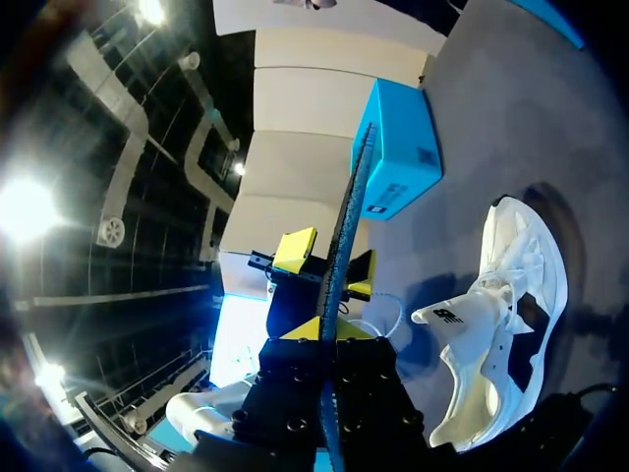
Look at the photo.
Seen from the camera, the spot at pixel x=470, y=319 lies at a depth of 0.120 metres.
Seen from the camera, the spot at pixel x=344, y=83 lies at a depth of 1.690 metres.
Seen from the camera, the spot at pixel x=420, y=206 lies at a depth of 0.476 metres.
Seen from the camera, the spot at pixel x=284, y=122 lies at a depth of 2.079 metres.
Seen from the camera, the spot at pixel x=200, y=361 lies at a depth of 4.839 metres.
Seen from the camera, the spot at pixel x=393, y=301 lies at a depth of 0.574 metres.
